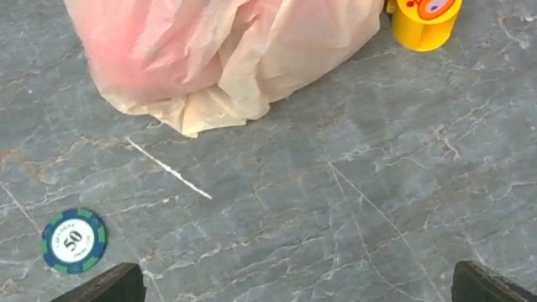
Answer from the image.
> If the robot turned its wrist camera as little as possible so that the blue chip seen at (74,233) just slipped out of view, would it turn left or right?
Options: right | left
right
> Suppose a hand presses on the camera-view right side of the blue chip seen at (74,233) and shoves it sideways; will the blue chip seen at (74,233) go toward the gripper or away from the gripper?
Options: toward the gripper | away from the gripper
away from the gripper
